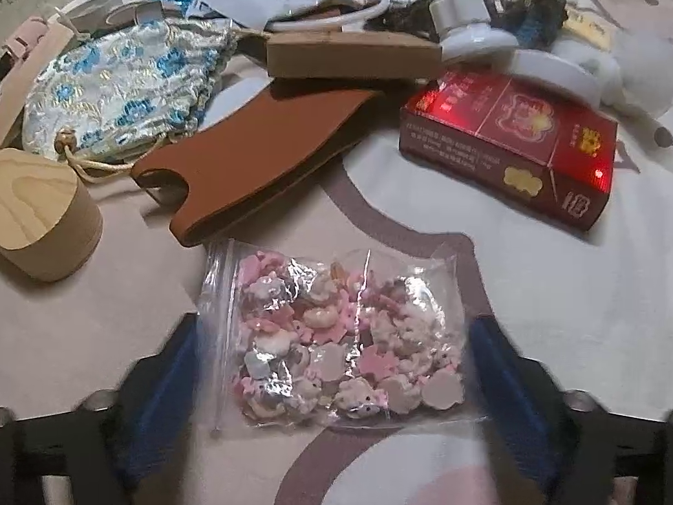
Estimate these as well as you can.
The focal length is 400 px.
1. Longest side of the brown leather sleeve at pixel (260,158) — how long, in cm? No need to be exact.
About 9 cm.
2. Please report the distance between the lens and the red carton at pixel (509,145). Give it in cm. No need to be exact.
Close to 14 cm.
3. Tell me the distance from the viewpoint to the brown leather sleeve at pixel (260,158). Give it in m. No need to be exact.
It's about 0.13 m away.
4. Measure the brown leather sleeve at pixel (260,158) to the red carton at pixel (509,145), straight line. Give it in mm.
Just about 89 mm.
